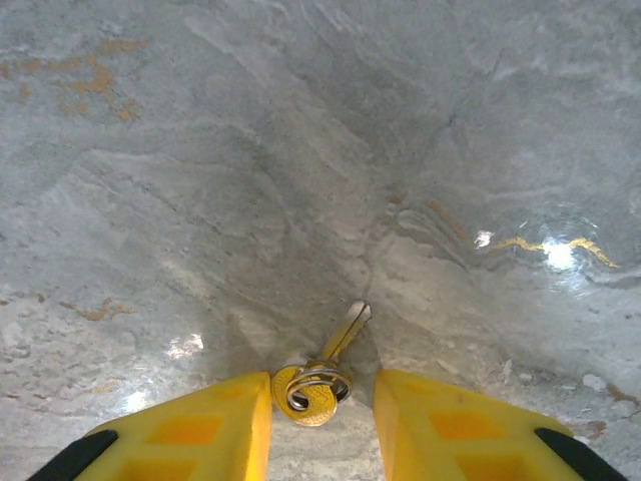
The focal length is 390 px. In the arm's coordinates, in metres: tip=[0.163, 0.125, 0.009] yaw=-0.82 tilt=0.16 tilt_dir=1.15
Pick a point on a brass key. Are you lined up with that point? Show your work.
Brass key: at (323, 373)
Going straight down, the gripper lands at: (326, 388)
Error right in the picture: about 0.000 m
Error up in the picture: about 0.008 m
Picture right, in the arm's axes = (cos(yaw), sin(yaw)) = (cos(-0.82), sin(-0.82)) = (0.682, -0.731)
Picture up, in the arm's axes = (-sin(yaw), cos(yaw)) = (0.731, 0.682)
Move = error right * picture right + error up * picture up = 0.000 * (0.682, -0.731) + 0.008 * (0.731, 0.682) = (0.006, 0.005) m
New position = tip + move = (0.163, 0.125) + (0.006, 0.005) = (0.169, 0.130) m
Length of the move = sqrt(0.006^2 + 0.005^2) = 0.008 m
Lined up (within 0.02 m)? 0.008 < 0.02, so yes
